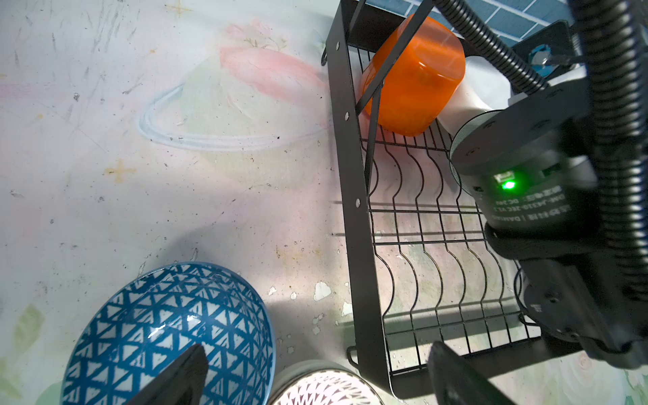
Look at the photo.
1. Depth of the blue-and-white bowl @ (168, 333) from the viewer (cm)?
17.9 cm
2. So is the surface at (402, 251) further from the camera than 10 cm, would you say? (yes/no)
yes
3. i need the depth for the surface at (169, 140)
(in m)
0.242 m
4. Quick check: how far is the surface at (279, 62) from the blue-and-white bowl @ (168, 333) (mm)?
323 mm
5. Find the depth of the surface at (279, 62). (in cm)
31.4 cm
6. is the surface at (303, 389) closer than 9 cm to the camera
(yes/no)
no
